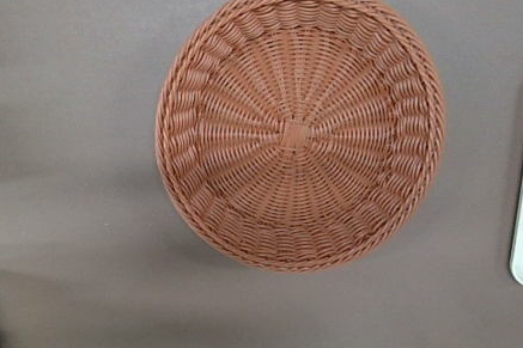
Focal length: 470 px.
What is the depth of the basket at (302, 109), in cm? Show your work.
True size ≈ 28.7 cm
Opposite edges: (175, 63), (428, 190)
Size in the image = √((428 − 175)² + (190 − 63)²) = 283 px
Depth = focal length × true size / size in the image = 470 × 28.7 / 283 = 47.7 cm
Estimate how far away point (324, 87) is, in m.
0.491
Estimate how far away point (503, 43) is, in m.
0.489
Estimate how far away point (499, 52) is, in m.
0.492
